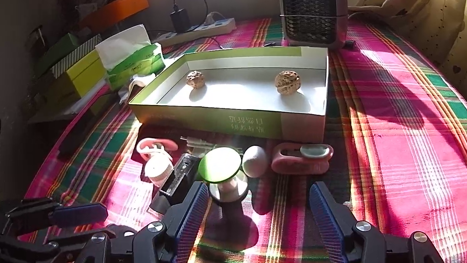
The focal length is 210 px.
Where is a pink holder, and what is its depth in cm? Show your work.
Position in the image: (287, 161)
Opposite edges: (272, 157), (328, 161)
Size in pixels = √((328 − 272)² + (161 − 157)²) = 56 px
True size ≈ 4.4 cm
Distance from the camera = focal length × true size ÷ size in pixels = 210 × 4.4 ÷ 56 = 16.5 cm
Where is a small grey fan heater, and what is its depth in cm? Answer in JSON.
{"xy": [313, 1], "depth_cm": 27.4}
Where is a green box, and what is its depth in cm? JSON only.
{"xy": [240, 100], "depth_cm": 25.5}
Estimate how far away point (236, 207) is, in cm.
15.7
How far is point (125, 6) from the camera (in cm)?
48.6
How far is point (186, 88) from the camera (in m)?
0.304
